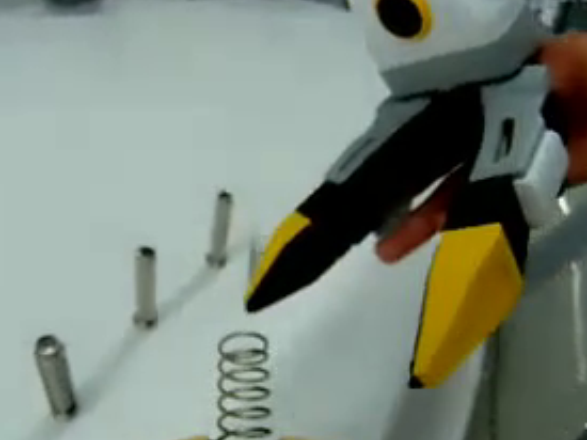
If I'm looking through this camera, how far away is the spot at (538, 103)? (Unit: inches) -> 5.8 in.
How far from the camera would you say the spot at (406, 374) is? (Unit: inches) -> 11.2 in.
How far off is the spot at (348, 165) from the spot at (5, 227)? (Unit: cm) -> 27.3 cm.
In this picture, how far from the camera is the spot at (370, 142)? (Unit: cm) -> 21.3 cm.
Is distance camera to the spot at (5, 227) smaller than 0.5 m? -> Yes.
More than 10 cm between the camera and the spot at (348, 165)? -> Yes.
